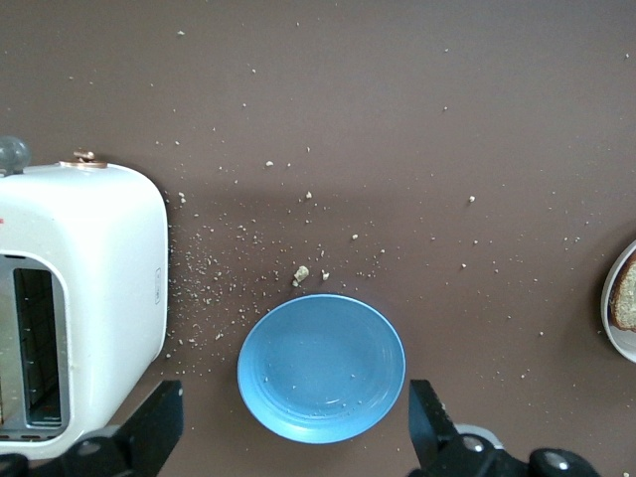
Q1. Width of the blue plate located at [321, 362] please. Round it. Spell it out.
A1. twenty centimetres

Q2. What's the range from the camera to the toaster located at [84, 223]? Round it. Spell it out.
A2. twenty-six centimetres

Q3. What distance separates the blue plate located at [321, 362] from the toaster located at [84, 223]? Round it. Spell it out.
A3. thirty-one centimetres

